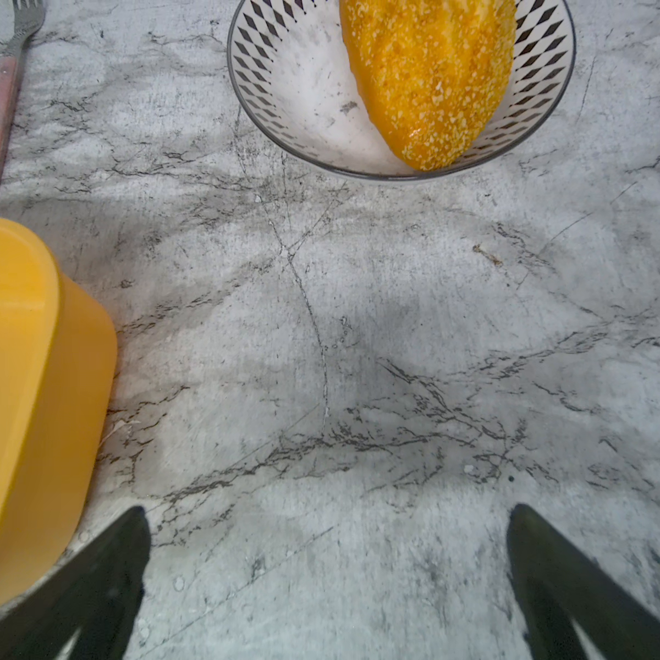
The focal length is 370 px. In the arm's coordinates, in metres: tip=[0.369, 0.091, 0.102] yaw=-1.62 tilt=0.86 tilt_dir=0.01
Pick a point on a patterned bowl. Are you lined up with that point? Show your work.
Patterned bowl: pixel (289, 65)
Where the gripper would land if lowered straight down: (343, 511)
Gap right in the picture ≈ -0.035 m
Gap up in the picture ≈ 0.269 m
Picture right, in the arm's axes = (cos(yaw), sin(yaw)) = (cos(-1.62), sin(-1.62)) = (-0.049, -0.999)
Picture up, in the arm's axes = (-sin(yaw), cos(yaw)) = (0.999, -0.049)
Move = gap right × picture right + gap up × picture up = -0.035 × (-0.049, -0.999) + 0.269 × (0.999, -0.049) = (0.270, 0.022) m
Goal = tip + move = (0.369, 0.091) + (0.270, 0.022) = (0.639, 0.113) m
Length of the move = √(0.270² + 0.022²) = 0.271 m
Lined up (within 0.02 m)? 0.271 ≥ 0.02, so no
